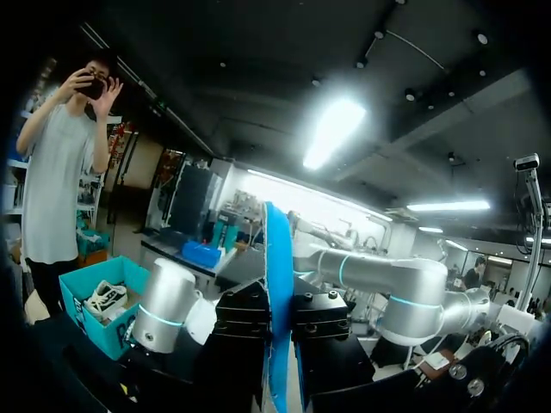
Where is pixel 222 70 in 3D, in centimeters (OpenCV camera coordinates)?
(-94.6, -219.7, 203.9)

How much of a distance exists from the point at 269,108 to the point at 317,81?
1.15 metres

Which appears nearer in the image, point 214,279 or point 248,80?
point 214,279

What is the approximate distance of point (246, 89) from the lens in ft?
7.84

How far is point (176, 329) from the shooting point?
0.26m

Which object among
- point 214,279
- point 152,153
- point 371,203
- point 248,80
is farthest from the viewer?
point 371,203

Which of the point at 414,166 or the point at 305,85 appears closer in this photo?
the point at 305,85

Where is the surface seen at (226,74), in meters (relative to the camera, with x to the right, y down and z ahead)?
(-0.886, -2.158, 2.103)

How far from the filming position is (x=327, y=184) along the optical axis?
473.5cm

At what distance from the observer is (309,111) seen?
2.51 metres

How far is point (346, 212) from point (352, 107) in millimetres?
3555

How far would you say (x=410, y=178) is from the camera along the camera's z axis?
291.9cm

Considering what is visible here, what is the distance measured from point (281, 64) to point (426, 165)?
9.080 ft

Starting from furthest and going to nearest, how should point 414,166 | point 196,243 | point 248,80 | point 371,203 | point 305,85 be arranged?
point 371,203, point 414,166, point 248,80, point 305,85, point 196,243

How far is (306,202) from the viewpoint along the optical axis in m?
4.80

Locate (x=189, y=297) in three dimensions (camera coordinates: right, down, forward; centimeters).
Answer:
(-19.2, 17.2, 30.7)

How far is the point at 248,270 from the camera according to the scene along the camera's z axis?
161.3 centimetres

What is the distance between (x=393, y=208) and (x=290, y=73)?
431.4cm

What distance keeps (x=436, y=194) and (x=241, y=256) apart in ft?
13.36

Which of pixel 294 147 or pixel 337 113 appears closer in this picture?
pixel 337 113

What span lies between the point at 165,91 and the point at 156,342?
368.2 centimetres

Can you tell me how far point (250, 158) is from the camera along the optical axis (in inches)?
189.42

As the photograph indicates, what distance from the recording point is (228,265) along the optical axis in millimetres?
1573
